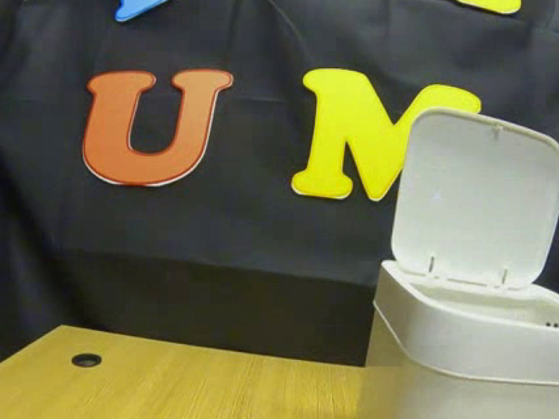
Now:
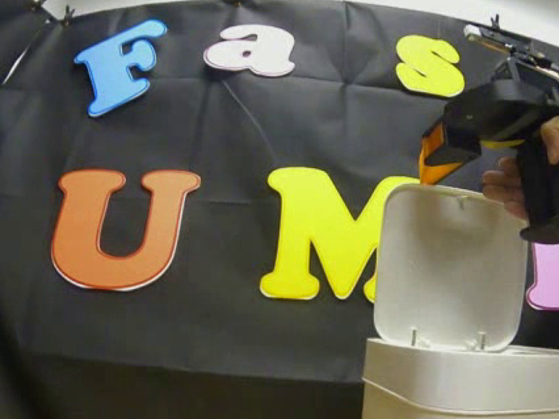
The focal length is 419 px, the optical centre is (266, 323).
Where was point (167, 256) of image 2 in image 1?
[198, 152]
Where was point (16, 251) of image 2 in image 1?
[47, 153]
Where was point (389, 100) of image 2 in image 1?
[436, 10]
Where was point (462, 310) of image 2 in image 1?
[486, 243]
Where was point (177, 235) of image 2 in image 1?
[209, 132]
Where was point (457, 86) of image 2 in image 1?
[512, 4]
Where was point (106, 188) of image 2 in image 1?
[136, 88]
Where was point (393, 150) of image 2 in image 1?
[438, 58]
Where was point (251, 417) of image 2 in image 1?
[276, 315]
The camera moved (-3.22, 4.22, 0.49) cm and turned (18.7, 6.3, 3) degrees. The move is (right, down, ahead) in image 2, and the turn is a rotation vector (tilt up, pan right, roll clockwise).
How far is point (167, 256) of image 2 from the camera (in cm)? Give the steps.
Match in image 1: (198, 152)
Lens distortion: too large to triangulate
Depth ≈ 74.1 cm
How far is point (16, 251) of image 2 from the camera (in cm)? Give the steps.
Match in image 1: (47, 153)
Lens distortion: too large to triangulate
Depth ≈ 71.5 cm
